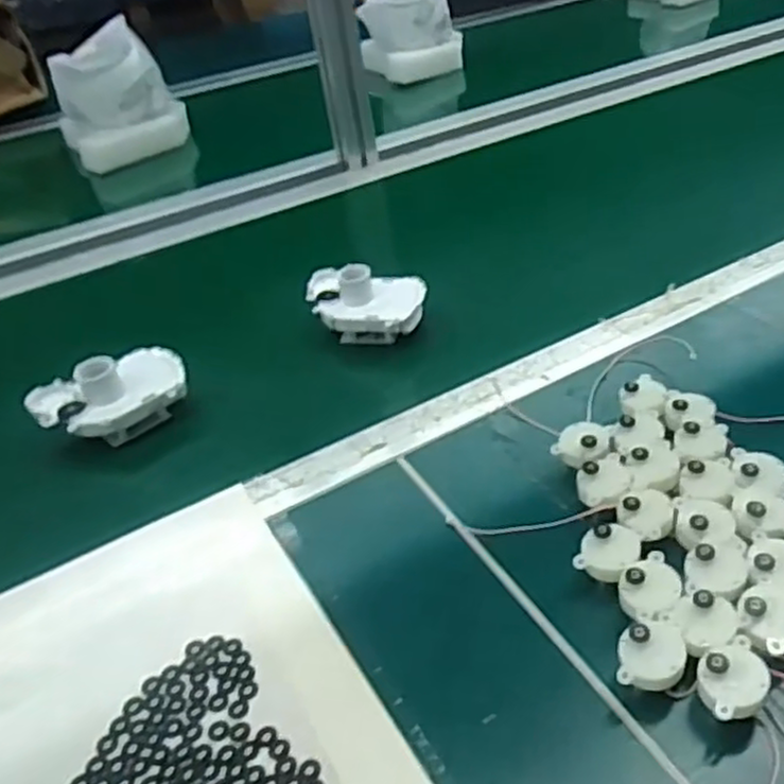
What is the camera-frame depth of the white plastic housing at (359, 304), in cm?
65.9
